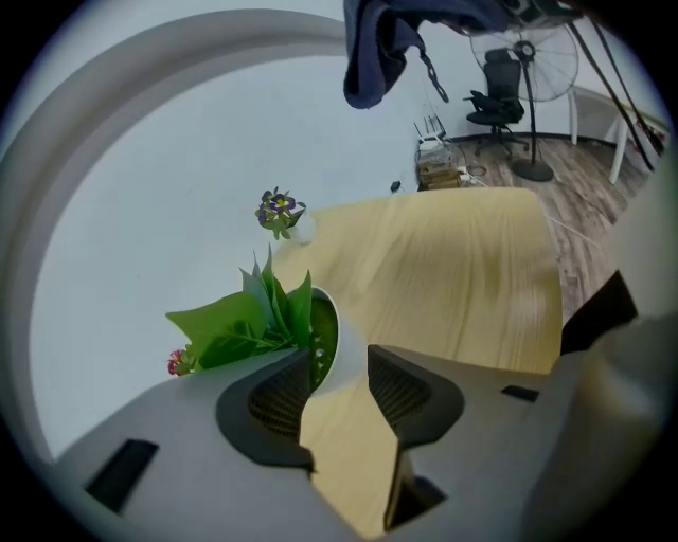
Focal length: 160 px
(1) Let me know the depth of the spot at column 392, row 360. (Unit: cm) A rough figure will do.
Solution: ~7 cm
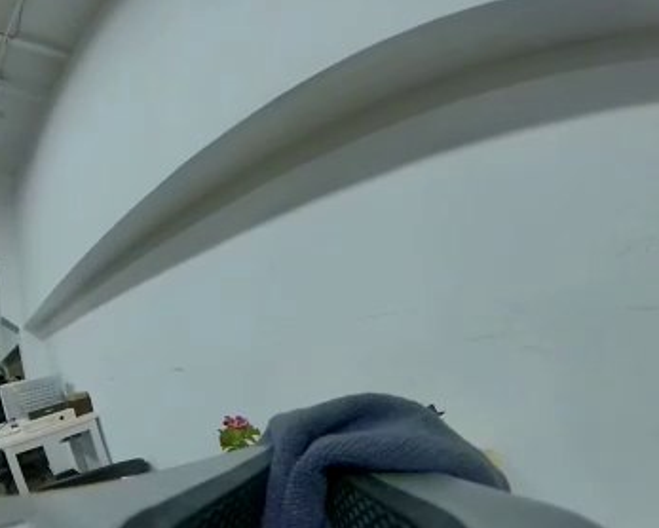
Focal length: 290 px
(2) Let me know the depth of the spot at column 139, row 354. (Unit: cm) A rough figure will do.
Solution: ~98 cm
